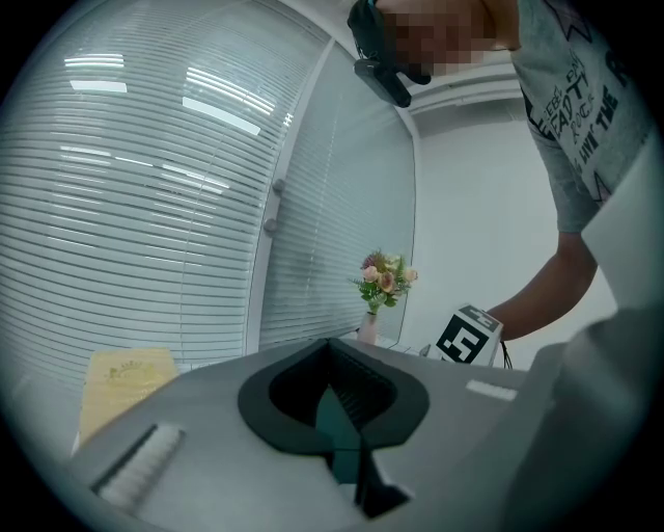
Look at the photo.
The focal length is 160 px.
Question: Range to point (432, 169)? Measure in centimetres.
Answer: 125.7 centimetres.

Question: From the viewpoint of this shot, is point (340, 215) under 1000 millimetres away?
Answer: Yes.

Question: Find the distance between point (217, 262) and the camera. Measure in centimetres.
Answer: 30.8 centimetres.

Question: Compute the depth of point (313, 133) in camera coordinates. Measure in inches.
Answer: 17.4 inches.

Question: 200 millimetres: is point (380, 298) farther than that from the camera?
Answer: Yes.

